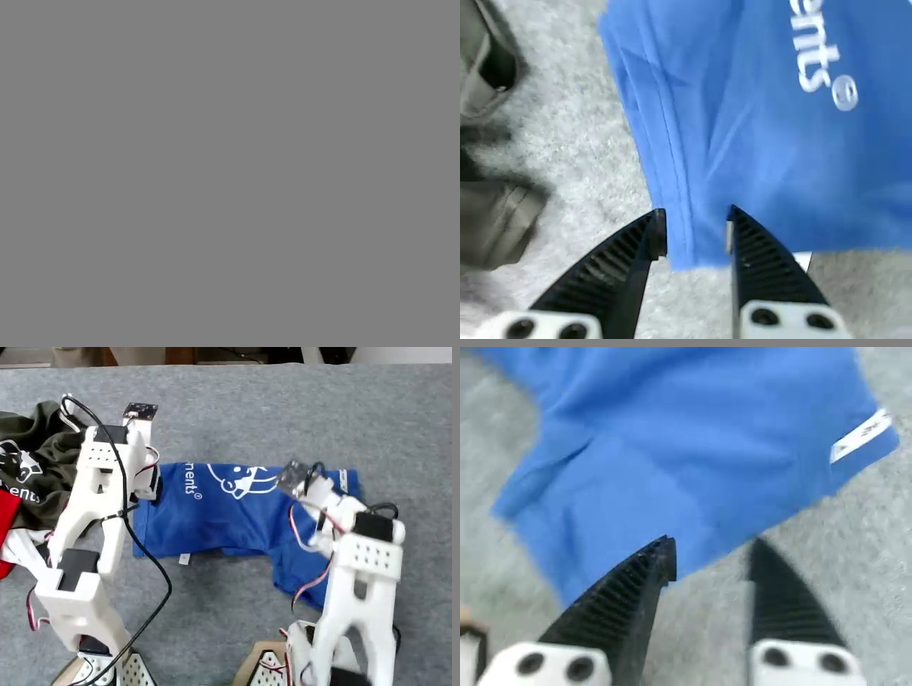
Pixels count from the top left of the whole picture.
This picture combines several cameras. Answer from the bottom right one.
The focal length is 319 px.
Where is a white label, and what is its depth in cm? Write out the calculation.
Location: (862, 434)
Endpoints: (829, 460), (888, 414)
Size in pixels = sqrt((888 - 829)**2 + (460 - 414)**2) = 75 px
Actual size ~ 5.1 cm
Depth = focal length * actual size / size in pixels = 319 * 5.1 / 75 = 21.7 cm
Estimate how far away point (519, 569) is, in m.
0.19
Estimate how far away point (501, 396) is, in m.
0.16
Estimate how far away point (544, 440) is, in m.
0.17
